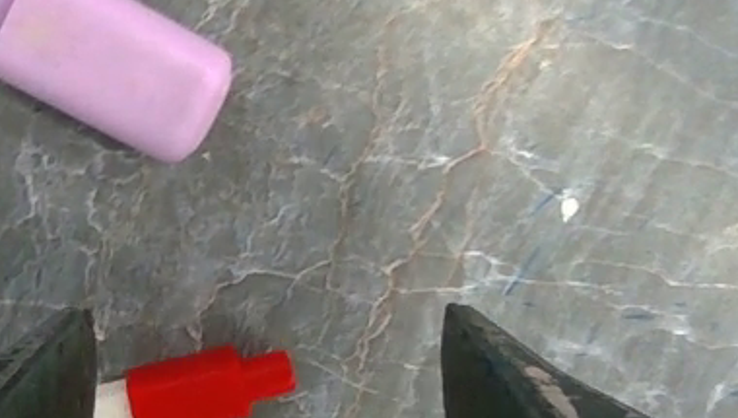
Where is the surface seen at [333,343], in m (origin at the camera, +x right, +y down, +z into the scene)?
(-0.008, 0.029, 0.183)

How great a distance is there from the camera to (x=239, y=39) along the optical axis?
16.5 centimetres

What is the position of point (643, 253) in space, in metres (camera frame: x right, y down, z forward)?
(0.062, 0.010, 0.201)

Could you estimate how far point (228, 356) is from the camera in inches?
6.72

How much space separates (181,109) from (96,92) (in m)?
0.015

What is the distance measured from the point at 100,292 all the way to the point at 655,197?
12.5 cm

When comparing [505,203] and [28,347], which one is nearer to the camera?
[28,347]

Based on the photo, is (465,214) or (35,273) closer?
(35,273)

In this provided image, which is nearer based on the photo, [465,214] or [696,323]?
[465,214]

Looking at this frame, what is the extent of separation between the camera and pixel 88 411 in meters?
0.137

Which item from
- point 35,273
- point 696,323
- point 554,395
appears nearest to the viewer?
point 554,395

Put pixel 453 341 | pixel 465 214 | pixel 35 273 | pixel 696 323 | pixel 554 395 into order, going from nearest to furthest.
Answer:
pixel 554 395
pixel 453 341
pixel 35 273
pixel 465 214
pixel 696 323

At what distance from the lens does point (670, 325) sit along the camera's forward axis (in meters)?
0.207

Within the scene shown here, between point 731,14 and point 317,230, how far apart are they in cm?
10.4

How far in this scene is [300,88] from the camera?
0.171m

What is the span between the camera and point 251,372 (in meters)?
0.170

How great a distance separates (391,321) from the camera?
0.186 metres

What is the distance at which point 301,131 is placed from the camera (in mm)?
173

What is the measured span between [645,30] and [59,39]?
0.407 ft

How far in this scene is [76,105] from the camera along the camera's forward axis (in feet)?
0.470

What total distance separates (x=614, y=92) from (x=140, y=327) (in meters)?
0.114

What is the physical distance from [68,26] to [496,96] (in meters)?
0.090

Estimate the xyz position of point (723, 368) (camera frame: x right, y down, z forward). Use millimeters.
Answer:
(85, 39, 214)
